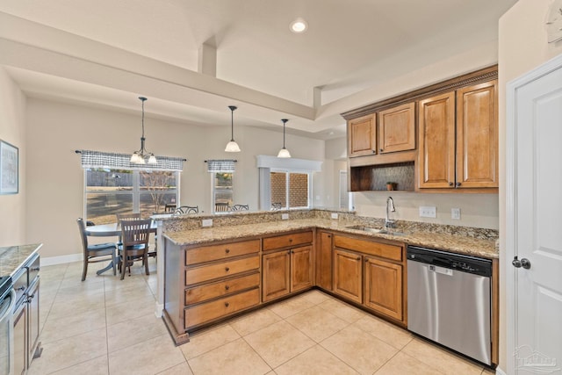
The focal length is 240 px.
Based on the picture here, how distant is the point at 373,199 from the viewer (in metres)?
3.36

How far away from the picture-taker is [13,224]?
3.53 metres

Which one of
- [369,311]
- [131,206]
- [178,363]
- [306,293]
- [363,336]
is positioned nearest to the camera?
[178,363]

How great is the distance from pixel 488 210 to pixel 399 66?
186cm

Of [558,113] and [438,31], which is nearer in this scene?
[558,113]

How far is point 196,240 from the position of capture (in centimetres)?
232

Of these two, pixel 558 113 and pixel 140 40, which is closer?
pixel 558 113

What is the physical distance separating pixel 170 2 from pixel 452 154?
9.22ft

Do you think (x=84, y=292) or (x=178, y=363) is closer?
(x=178, y=363)

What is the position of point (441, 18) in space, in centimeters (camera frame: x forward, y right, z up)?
(210, 138, 145)

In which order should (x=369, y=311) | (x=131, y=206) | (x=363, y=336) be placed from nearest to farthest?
(x=363, y=336)
(x=369, y=311)
(x=131, y=206)

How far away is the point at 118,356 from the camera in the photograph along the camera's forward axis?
6.70ft

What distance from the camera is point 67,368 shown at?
6.27 ft

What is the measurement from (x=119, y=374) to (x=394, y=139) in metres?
3.35

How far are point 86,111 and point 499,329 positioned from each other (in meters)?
6.65

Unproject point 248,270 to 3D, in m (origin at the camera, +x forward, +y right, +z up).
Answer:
(2.65, -0.35, -0.90)

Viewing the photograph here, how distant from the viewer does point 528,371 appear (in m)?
1.54

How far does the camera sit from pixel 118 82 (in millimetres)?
2439

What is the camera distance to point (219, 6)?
198 cm

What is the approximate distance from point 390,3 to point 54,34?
273cm

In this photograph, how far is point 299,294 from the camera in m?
3.18

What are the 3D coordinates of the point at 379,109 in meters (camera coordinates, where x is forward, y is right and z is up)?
(2.97, 1.20, 0.95)

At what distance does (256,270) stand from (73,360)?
168 cm
